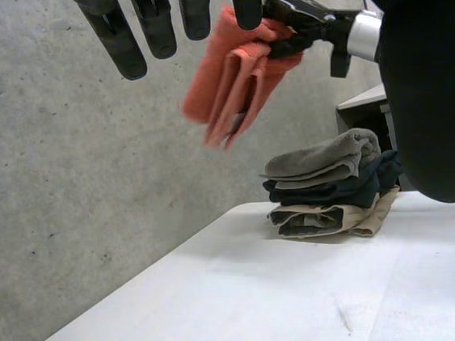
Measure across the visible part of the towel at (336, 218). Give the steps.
Physical size ≈ 22.4 cm
Opposite edges: (278, 229), (388, 210)
Size in pixels = √((388 - 278)² + (229 - 210)²) = 112 px
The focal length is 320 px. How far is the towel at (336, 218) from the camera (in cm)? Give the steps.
Depth = focal length × physical size / size in pixels = 320 × 22.4 / 112 = 64.0 cm
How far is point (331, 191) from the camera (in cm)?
59.1
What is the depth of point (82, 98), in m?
0.68
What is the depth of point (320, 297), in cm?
44.9
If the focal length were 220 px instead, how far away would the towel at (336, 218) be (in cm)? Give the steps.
Depth = focal length × physical size / size in pixels = 220 × 22.4 / 112 = 44.0 cm
